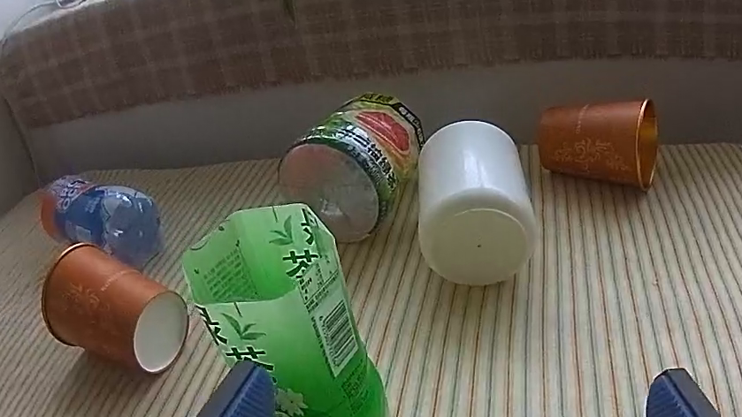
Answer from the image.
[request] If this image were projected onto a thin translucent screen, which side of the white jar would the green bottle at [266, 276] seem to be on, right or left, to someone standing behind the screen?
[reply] right
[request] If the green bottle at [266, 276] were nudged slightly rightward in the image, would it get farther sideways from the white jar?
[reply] no
